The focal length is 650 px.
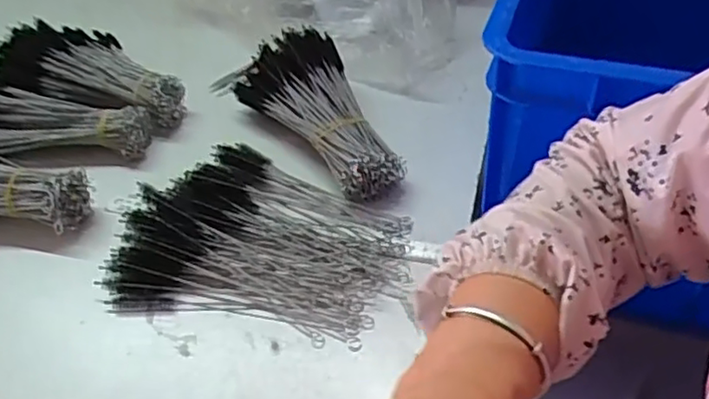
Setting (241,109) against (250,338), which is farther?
(241,109)

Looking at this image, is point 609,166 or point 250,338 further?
point 250,338

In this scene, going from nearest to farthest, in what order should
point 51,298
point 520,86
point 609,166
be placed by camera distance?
point 609,166, point 520,86, point 51,298

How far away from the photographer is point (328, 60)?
2.110 feet

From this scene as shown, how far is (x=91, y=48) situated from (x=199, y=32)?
0.506ft

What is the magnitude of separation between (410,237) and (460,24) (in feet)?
1.021

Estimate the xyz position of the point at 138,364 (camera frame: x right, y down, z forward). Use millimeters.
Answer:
(-154, 118, 463)

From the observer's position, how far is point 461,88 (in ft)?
2.233

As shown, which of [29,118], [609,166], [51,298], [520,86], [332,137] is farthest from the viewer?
[29,118]

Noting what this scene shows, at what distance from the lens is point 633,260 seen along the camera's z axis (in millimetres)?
346

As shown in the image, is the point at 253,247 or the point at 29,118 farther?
the point at 29,118

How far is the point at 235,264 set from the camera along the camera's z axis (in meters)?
0.508

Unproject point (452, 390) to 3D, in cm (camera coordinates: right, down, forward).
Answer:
(3.8, 7.5, 25.6)

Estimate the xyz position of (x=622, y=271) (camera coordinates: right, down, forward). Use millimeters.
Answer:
(141, 38, 342)

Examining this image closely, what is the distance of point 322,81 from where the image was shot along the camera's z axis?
0.624 meters

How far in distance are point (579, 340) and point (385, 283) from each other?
205 mm

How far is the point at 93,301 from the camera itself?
1.655 feet

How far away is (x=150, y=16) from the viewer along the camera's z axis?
86.7 cm

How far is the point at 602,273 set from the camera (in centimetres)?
32.6

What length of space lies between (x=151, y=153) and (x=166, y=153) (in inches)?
0.86

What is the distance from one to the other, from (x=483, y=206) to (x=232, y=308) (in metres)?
0.221

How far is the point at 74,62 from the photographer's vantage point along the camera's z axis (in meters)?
0.676

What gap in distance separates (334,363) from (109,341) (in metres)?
0.168
